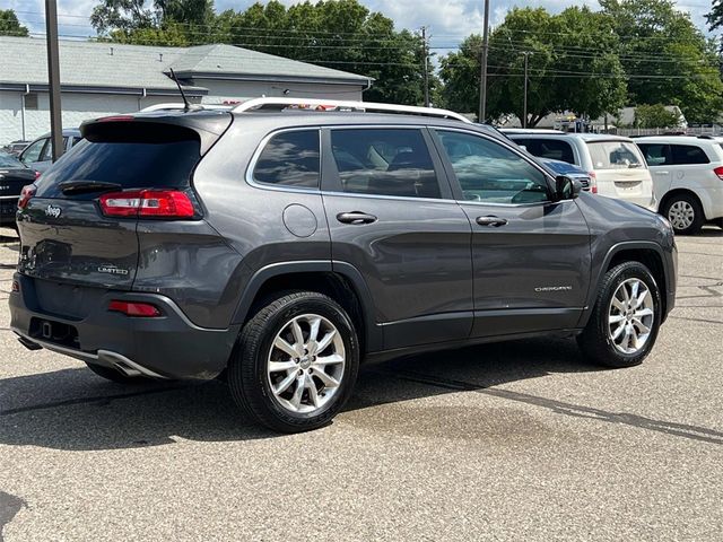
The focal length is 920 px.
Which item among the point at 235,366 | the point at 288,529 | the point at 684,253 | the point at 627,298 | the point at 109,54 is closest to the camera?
the point at 288,529

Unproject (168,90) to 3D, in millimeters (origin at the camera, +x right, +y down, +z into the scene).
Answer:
(-8294, -7759, 39625)

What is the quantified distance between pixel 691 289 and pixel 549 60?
70.0 m

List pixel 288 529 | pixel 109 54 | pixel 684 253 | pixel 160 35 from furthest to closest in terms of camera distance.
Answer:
pixel 160 35 → pixel 109 54 → pixel 684 253 → pixel 288 529

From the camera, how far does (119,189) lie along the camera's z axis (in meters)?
4.93

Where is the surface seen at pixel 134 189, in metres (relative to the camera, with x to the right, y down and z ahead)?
(-1.19, -0.43, 4.85)

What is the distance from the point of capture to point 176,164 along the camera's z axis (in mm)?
4918

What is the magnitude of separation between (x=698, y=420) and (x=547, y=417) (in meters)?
0.91

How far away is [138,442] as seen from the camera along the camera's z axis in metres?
5.05

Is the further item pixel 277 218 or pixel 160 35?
pixel 160 35

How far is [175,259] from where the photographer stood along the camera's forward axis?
186 inches

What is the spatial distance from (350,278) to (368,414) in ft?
2.97

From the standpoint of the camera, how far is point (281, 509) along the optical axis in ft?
13.4

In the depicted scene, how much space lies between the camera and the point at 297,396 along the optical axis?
5148mm

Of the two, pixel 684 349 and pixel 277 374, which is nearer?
pixel 277 374

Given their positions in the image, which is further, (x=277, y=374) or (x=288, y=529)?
(x=277, y=374)

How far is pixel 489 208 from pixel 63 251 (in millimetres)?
2646

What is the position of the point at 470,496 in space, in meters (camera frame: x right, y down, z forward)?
(0.51, 1.05, 4.29)

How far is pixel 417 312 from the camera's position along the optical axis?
561cm

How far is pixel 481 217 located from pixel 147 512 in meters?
2.87

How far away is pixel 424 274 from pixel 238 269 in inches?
49.9

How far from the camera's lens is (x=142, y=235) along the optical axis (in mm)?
4727

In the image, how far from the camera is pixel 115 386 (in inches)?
244
